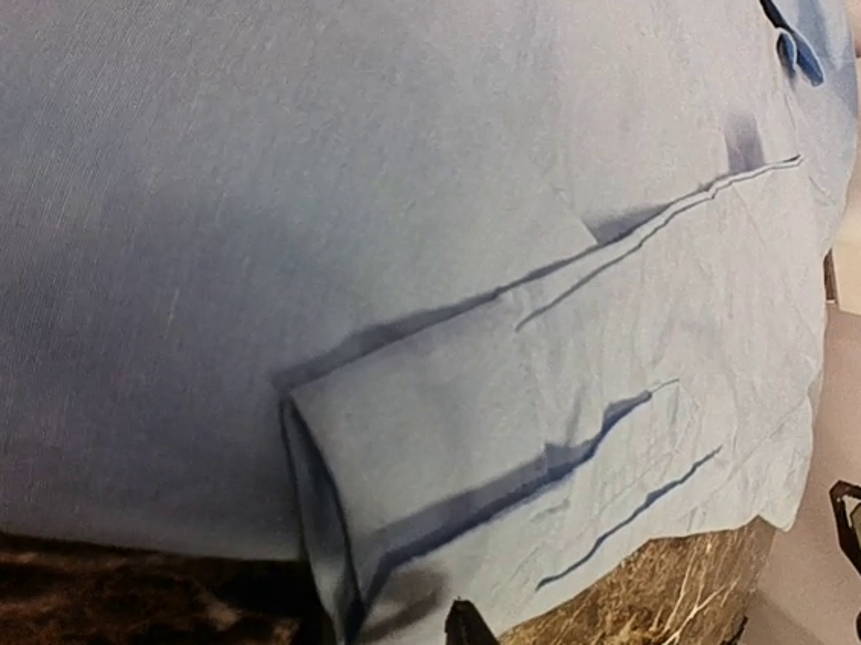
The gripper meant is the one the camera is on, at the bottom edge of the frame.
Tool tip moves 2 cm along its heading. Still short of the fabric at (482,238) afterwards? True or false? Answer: true
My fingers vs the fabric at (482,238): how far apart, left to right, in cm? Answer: right by 1.8
